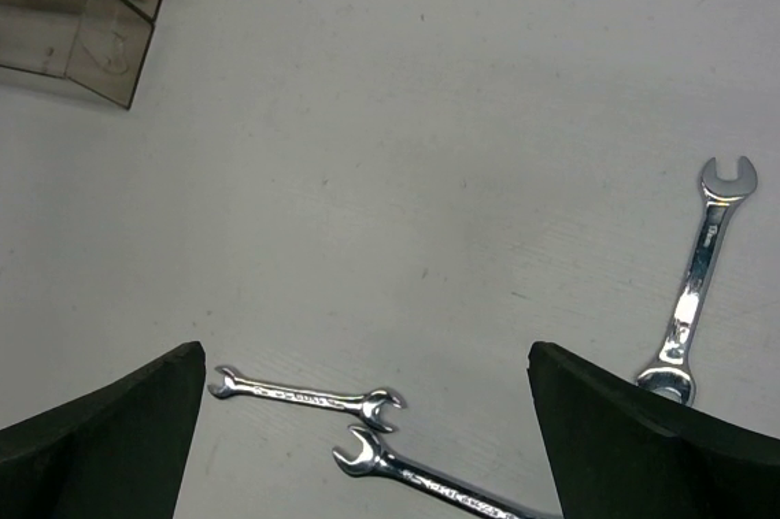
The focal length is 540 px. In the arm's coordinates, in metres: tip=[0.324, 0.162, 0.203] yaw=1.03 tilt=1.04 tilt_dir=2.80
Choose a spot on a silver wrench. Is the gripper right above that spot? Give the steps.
Silver wrench: pixel (668, 378)
Where the gripper would land: (471, 359)
Error right in the picture ≈ 0.115 m
Error up in the picture ≈ -0.013 m
Picture right, in the arm's axes = (cos(yaw), sin(yaw)) = (cos(1.03), sin(1.03)) = (0.515, 0.857)
Picture up, in the arm's axes = (-sin(yaw), cos(yaw)) = (-0.857, 0.515)
Move = error right · picture right + error up · picture up = 0.115 · (0.515, 0.857) + (-0.013) · (-0.857, 0.515) = (0.070, 0.092) m
Target = tip + move = (0.324, 0.162) + (0.070, 0.092) = (0.394, 0.254) m
Length of the move = √(0.070² + 0.092²) = 0.116 m
Lined up (within 0.02 m)? 0.116 ≥ 0.02, so no
